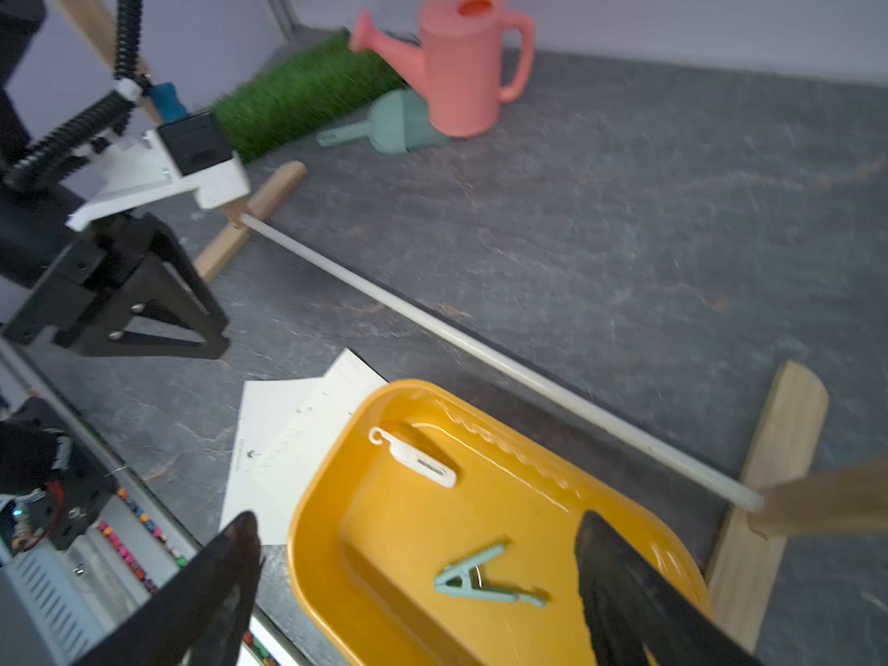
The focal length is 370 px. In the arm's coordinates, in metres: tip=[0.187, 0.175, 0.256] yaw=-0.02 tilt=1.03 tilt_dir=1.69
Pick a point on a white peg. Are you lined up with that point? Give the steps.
White peg: at (414, 459)
Where the gripper would land if it went straight down: (482, 560)
Offset right in the image ≈ -0.048 m
Offset up in the image ≈ 0.065 m
Image right, in the arm's axes = (cos(yaw), sin(yaw)) = (cos(-0.02), sin(-0.02)) = (1.000, -0.020)
Image up, in the arm's axes = (-sin(yaw), cos(yaw)) = (0.020, 1.000)
Move = offset right · image right + offset up · image up = -0.048 · (1.000, -0.020) + 0.065 · (0.020, 1.000) = (-0.047, 0.066) m
Goal = tip + move = (0.187, 0.175) + (-0.047, 0.066) = (0.140, 0.241) m
Distance to move = √((-0.047)² + 0.066²) = 0.081 m
Lined up (within 0.02 m)? 0.081 ≥ 0.02, so no
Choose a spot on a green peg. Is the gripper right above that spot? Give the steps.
Green peg: at (464, 589)
Where the gripper would land if it went straight down: (482, 560)
Offset right in the image ≈ -0.015 m
Offset up in the image ≈ -0.017 m
Image right, in the arm's axes = (cos(yaw), sin(yaw)) = (cos(-0.02), sin(-0.02)) = (1.000, -0.020)
Image up, in the arm's axes = (-sin(yaw), cos(yaw)) = (0.020, 1.000)
Move = offset right · image right + offset up · image up = -0.015 · (1.000, -0.020) + (-0.017) · (0.020, 1.000) = (-0.015, -0.017) m
Goal = tip + move = (0.187, 0.175) + (-0.015, -0.017) = (0.172, 0.158) m
Distance to move = √((-0.015)² + (-0.017)²) = 0.023 m
Lined up (within 0.02 m)? 0.023 ≥ 0.02, so no
